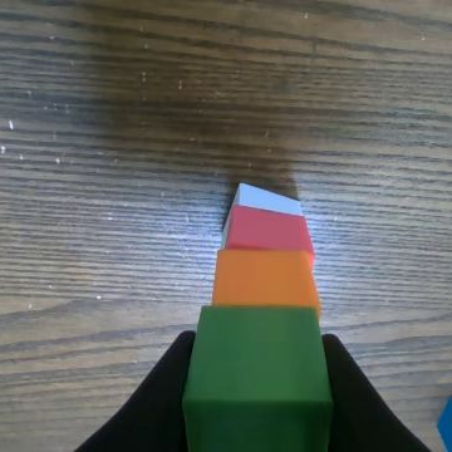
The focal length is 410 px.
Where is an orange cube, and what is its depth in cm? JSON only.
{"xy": [264, 276], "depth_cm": 10.6}
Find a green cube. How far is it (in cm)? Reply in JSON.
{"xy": [259, 399], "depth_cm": 7.2}
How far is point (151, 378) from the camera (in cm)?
7.8
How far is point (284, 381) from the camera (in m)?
0.07
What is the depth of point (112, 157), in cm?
15.9
